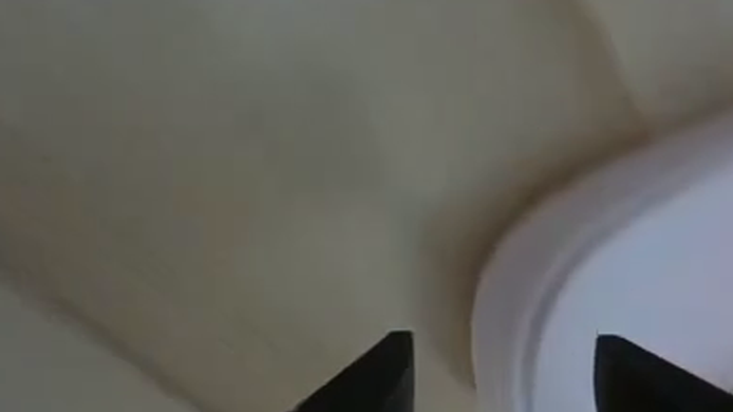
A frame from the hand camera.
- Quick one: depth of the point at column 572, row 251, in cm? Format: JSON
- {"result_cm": 14.0}
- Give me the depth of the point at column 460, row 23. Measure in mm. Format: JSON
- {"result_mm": 141}
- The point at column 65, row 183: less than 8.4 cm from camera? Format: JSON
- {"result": false}
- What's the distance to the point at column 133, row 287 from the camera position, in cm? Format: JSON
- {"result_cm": 13.2}
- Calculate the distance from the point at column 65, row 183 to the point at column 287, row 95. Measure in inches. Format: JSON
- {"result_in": 1.8}
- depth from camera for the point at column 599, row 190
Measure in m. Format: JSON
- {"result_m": 0.156}
